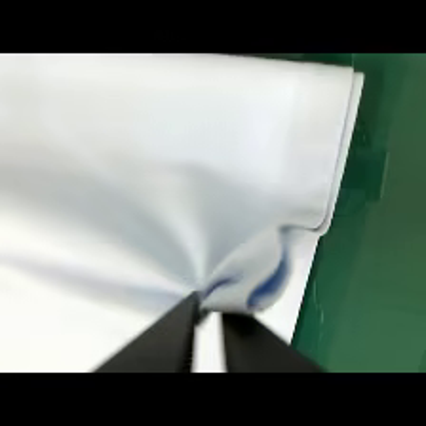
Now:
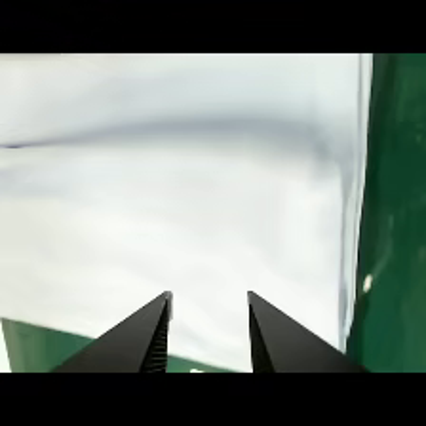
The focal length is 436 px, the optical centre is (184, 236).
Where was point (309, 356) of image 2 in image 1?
on the gripper
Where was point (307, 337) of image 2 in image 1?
on the gripper
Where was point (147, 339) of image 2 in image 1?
on the gripper
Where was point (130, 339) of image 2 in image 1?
on the gripper
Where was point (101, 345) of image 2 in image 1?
on the gripper
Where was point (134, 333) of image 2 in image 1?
on the gripper
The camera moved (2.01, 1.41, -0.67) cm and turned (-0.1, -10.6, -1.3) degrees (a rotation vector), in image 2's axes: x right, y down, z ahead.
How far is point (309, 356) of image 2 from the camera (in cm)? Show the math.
Same point in image 1: it moves with the camera, so can't triangulate
Depth: about 13.3 cm
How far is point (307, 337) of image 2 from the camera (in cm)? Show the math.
Same point in image 1: it moves with the camera, so can't triangulate
Depth: about 14.6 cm
